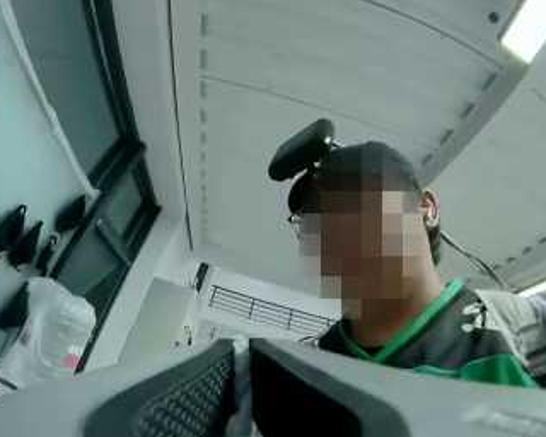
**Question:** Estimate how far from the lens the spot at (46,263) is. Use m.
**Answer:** 1.15

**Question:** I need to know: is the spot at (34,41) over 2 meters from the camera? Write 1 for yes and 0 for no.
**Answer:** 0

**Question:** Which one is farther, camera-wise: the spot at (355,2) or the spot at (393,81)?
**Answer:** spot at (393,81)

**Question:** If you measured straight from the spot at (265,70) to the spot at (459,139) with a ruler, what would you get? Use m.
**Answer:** 1.39

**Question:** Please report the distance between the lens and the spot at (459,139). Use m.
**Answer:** 1.54

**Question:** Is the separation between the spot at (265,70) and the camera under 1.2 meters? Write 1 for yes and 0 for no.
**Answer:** 0

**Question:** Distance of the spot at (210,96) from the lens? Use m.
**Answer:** 1.78

